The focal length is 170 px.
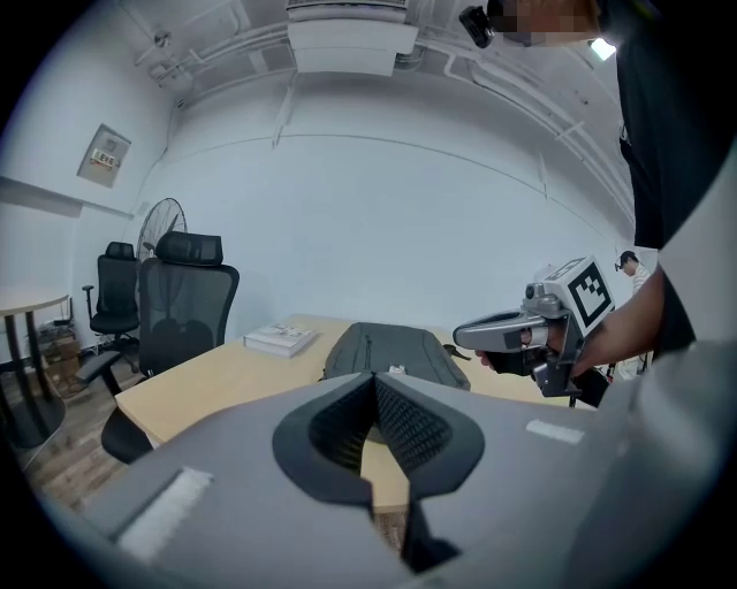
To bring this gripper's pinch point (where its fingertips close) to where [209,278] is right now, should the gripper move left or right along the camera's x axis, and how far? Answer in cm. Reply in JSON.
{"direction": "left", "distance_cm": 77.4}

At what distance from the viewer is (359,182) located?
3.544 feet

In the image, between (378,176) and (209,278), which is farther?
(378,176)

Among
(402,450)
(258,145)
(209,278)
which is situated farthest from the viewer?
(258,145)

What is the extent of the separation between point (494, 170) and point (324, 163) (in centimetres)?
142.1

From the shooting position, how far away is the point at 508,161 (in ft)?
3.778

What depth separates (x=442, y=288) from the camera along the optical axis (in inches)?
44.81

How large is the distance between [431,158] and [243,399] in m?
1.652

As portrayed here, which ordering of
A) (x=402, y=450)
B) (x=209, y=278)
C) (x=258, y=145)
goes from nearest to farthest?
(x=402, y=450), (x=209, y=278), (x=258, y=145)

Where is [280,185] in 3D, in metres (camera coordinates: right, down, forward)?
(-0.645, -0.754, 1.046)

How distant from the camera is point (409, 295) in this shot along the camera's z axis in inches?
44.27

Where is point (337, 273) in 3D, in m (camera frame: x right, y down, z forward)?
(-0.210, -0.116, 1.092)

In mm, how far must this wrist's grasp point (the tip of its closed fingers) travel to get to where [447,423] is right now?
62

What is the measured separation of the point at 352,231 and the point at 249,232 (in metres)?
0.740

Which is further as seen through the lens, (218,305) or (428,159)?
(428,159)

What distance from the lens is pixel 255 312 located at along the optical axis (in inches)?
41.92

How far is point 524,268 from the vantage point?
1182 millimetres

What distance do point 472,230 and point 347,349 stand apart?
1.227 metres

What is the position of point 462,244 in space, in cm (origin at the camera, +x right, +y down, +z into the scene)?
(65.3, -33.6, 113.8)

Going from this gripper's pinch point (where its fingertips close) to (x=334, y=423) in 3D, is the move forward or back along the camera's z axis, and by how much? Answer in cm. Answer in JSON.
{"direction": "back", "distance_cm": 4.1}

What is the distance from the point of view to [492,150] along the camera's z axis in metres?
1.137

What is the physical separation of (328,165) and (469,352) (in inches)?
56.05

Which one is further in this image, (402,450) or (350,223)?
(350,223)

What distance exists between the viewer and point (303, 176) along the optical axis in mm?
1055

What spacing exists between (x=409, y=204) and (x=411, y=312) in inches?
29.13

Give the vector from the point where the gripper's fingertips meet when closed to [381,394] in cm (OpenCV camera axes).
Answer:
(-0.2, 0.8, -1.5)

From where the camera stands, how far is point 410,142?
42.96 inches
